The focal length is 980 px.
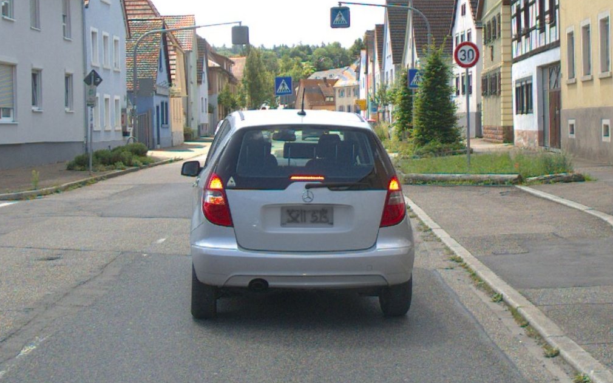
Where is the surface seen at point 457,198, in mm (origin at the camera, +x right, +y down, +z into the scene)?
(2817, 117, 18319)

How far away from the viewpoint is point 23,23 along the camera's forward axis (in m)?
30.6

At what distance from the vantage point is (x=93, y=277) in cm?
962

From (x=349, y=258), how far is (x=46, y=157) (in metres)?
27.3

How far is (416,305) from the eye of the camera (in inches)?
303

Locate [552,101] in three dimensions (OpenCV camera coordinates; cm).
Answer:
(873, -303, 3465)

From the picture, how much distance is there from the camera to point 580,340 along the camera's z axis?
6.89 metres

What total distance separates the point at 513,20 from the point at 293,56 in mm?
9465

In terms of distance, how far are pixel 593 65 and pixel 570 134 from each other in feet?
12.1

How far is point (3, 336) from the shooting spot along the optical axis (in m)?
7.00

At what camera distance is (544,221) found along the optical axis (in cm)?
1392

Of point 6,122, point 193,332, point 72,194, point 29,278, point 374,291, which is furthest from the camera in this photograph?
point 6,122

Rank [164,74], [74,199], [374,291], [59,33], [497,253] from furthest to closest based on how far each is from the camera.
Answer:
1. [164,74]
2. [59,33]
3. [74,199]
4. [497,253]
5. [374,291]

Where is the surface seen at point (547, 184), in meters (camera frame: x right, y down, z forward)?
(4.86, -0.14, 19.81)

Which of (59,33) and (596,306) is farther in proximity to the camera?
(59,33)

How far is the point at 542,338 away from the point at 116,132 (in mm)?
37753

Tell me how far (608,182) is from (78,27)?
23.2m

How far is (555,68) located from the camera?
33.9 meters

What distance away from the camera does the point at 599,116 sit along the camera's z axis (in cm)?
2712

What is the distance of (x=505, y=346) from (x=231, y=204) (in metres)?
2.20

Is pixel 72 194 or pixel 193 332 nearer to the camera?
pixel 193 332

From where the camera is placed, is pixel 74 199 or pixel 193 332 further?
pixel 74 199

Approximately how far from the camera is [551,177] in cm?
2060
